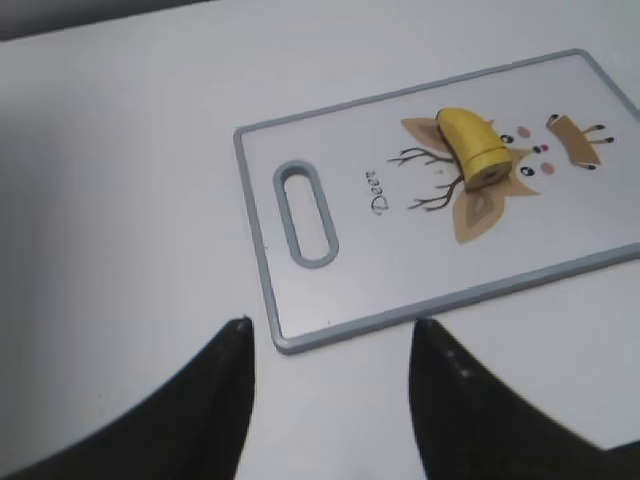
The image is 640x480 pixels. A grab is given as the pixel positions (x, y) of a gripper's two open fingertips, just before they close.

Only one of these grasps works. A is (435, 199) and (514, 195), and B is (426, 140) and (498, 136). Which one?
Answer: B

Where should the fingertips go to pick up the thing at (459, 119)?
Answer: [[433, 118], [491, 188]]

